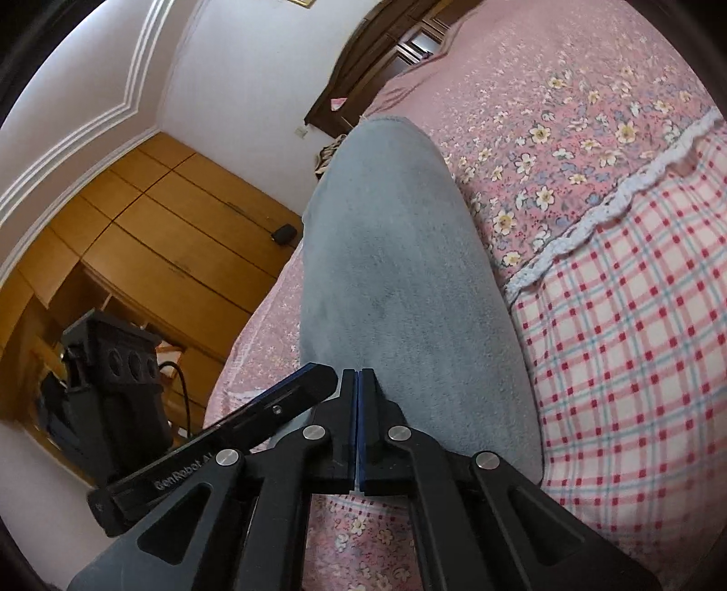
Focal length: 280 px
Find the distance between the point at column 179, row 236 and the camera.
~165 cm
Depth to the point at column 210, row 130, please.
~188 cm
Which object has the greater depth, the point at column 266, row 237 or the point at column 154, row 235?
the point at column 266, row 237
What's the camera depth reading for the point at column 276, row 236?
~219 cm
